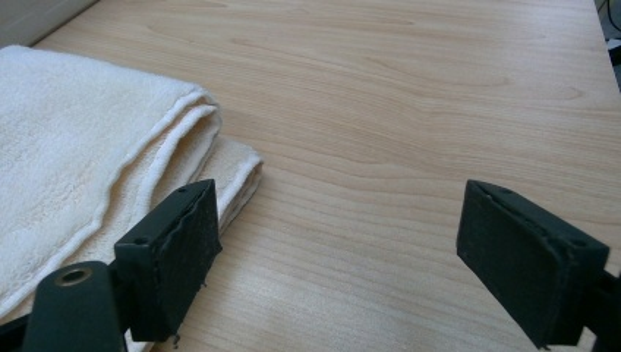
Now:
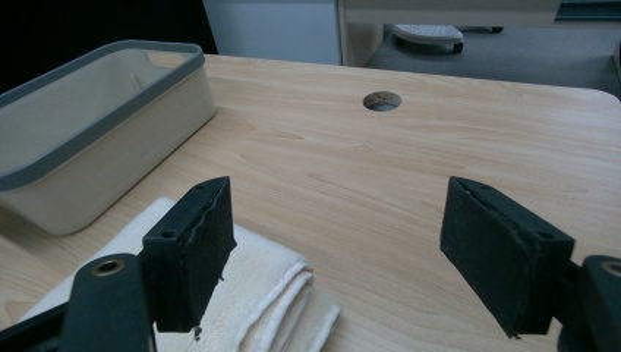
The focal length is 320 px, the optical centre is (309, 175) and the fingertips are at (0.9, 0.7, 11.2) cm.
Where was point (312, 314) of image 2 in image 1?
[222, 163]
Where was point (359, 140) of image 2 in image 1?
[293, 4]
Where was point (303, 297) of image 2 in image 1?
[208, 138]
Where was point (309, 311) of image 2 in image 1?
[217, 160]
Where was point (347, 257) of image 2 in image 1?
[276, 117]
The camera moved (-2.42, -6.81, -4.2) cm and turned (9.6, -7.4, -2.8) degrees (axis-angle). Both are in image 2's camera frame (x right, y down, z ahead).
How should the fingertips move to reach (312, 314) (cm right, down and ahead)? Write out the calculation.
In image 1: (222, 163)
Lens distortion: small
Corrected for the turn = (222, 163) rotated by (-9.6, 7.4, 2.8) degrees = (264, 213)
Disparity in y = 213 − 314 = -101 px
Pixels from centre = 213 − 175 = 38 px
Depth = (focal length × move down − pixels from centre × move ahead) ÷ disparity = (320 × (-6.81) − 38 × (-4.2)) ÷ (-101) = (-2179.2 − (-159.6)) ÷ (-101) = -2019.6 ÷ (-101) = 20.0 cm
Right of the camera = (x − centre x) × depth ÷ focal length = (312 − 309) × 20.0 ÷ 320 = 0.2 cm
Down from the camera = (y − centre y) × depth ÷ focal length = (314 − 175) × 20.0 ÷ 320 = 8.7 cm
Offset = (right, down, depth) − fingertips = (0.2, 8.7, 20.0) − (0.9, 0.7, 11.2) = (-0.7, 8.0, 8.8) cm
Between the fingers? no
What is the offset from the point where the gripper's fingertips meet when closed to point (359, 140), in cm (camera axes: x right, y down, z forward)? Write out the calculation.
In image 1: (293, 4)
Lens distortion: small
Corrected for the turn = (293, 4) rotated by (-9.6, 7.4, 2.8) degrees = (341, 68)
Disparity in y = 68 − 140 = -72 px
Pixels from centre = 68 − 175 = -107 px
Depth = (focal length × move down − pixels from centre × move ahead) ÷ disparity = (320 × (-6.81) − (-107) × (-4.2)) ÷ (-72) = (-2179.2 − 449.4) ÷ (-72) = -2628.6 ÷ (-72) = 36.5 cm
Right of the camera = (x − centre x) × depth ÷ focal length = (359 − 309) × 36.5 ÷ 320 = 5.7 cm
Down from the camera = (y − centre y) × depth ÷ focal length = (140 − 175) × 36.5 ÷ 320 = -4.0 cm
Offset = (right, down, depth) − fingertips = (5.7, -4.0, 36.5) − (0.9, 0.7, 11.2) = (4.8, -4.7, 25.3) cm
Between the fingers? no
